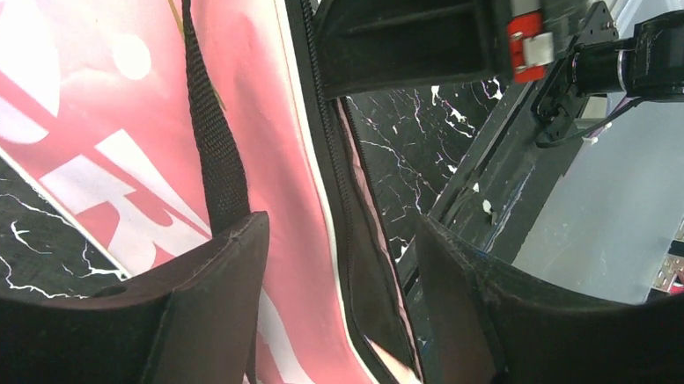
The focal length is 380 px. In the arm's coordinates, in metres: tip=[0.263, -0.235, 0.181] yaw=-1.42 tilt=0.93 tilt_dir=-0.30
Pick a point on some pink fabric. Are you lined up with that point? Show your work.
Pink fabric: pixel (84, 118)
Where the gripper would land if it went straight down: (333, 219)
Offset right in the image ≈ -0.093 m
Offset up in the image ≈ 0.047 m
Image right, in the arm's axes = (cos(yaw), sin(yaw)) = (cos(-1.42), sin(-1.42)) = (0.150, -0.989)
Image up, in the arm's axes = (-sin(yaw), cos(yaw)) = (0.989, 0.150)
Move = offset right × image right + offset up × image up = -0.093 × (0.150, -0.989) + 0.047 × (0.989, 0.150) = (0.033, 0.099) m
Goal = tip + move = (0.263, -0.235) + (0.033, 0.099) = (0.296, -0.136) m
Distance to move = √(0.033² + 0.099²) = 0.104 m
Lined up (within 0.02 m)? 0.104 ≥ 0.02, so no
